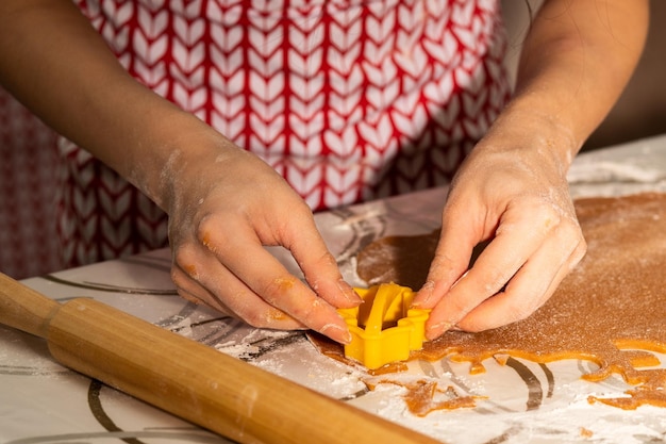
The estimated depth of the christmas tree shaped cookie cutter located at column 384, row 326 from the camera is 88.0 centimeters.
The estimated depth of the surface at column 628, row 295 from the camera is 92.4 centimeters.
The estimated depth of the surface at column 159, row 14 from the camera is 109.8 centimeters.
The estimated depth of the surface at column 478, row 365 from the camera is 84.4 centimeters.
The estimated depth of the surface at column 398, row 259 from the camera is 100.1 centimeters.
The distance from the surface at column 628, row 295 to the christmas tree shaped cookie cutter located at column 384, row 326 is 16.5 centimeters.
